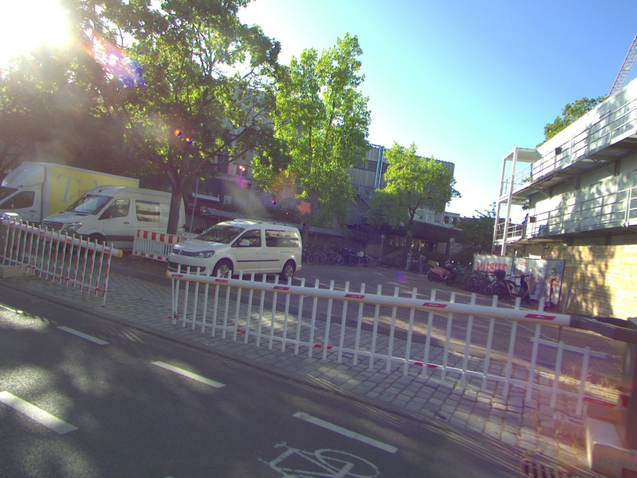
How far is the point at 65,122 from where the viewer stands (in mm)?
26133

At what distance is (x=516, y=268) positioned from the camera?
18.6m

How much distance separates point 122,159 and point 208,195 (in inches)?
734

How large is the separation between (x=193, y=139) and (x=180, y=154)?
2394 mm

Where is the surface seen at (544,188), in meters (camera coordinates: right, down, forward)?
(12.10, -2.62, 20.63)

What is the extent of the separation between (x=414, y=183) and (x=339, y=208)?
10384 millimetres

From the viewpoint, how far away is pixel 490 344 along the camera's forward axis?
732 cm

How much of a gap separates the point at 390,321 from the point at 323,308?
1.62m

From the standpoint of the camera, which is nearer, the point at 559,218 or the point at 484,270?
the point at 559,218

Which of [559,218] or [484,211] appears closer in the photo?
[559,218]

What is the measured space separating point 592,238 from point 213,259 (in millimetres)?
13720

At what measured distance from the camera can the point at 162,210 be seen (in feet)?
54.3

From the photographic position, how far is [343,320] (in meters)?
8.27

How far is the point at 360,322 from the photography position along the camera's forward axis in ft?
26.8

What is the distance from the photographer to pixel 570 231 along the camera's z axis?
1545 cm

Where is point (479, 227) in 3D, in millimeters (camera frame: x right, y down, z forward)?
(13914, -963, 33426)

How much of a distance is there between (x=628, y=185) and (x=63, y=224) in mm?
19716

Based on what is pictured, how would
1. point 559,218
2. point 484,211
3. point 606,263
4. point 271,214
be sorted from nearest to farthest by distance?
point 606,263, point 559,218, point 484,211, point 271,214

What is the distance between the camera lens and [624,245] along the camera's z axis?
44.7 ft

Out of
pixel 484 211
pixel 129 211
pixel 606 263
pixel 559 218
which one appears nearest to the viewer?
pixel 606 263

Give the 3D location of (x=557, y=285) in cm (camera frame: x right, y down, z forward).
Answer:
(973, 181, 1563)

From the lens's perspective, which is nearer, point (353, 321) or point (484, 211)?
point (353, 321)

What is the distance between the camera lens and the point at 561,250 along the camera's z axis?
15.9 meters
